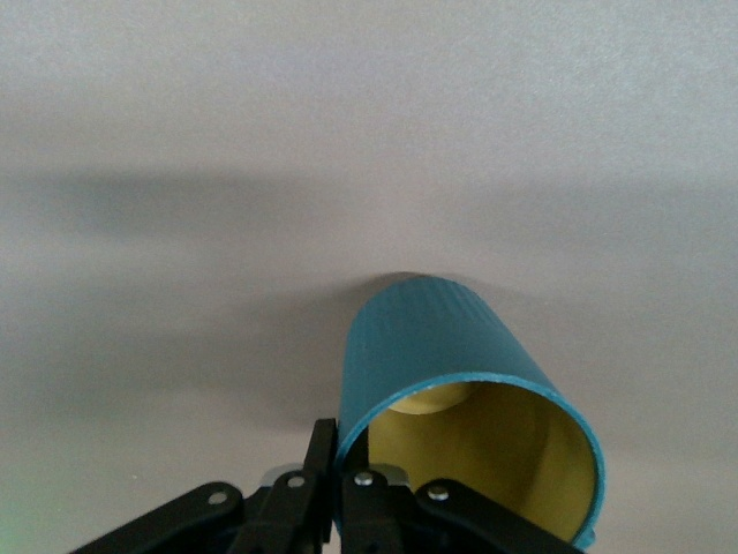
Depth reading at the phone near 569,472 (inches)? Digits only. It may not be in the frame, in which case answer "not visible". not visible
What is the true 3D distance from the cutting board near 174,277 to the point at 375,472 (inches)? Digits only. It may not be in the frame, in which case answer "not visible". not visible
